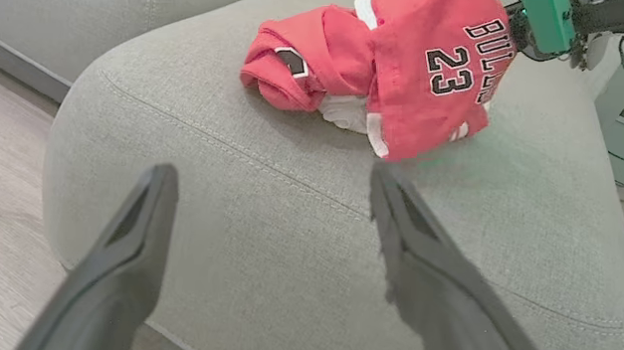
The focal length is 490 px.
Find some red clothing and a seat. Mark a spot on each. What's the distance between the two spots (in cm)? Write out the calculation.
Red clothing: pixel (409, 65), depth ≈ 36.9 cm
Seat: pixel (270, 292), depth ≈ 40.0 cm
Gap in the image plane ≈ 21.2 cm
Depth gap = 40.0 - 36.9 = 3.1 cm
Distance = √(gap in the image plane² + depth gap²) = √(21.2² + 3.1²) = 21.4 cm
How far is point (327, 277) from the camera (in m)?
0.375
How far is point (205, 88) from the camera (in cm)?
44.5
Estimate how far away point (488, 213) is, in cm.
38.7
